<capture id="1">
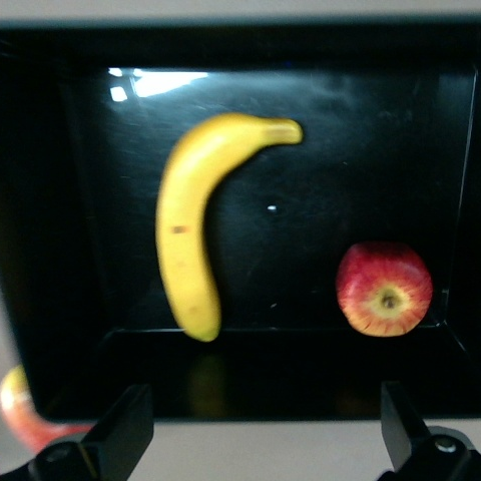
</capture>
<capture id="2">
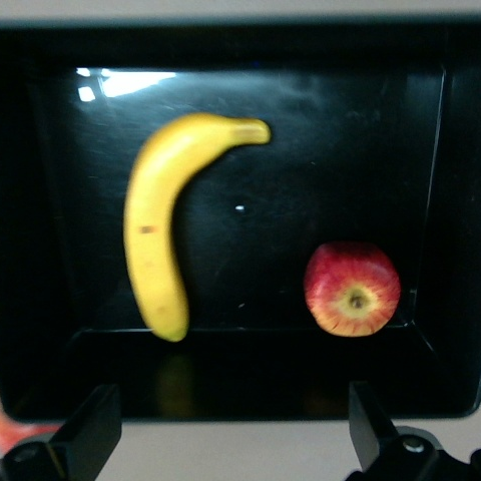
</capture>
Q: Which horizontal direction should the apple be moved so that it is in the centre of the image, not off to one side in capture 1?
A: Left
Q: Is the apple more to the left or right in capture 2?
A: Right
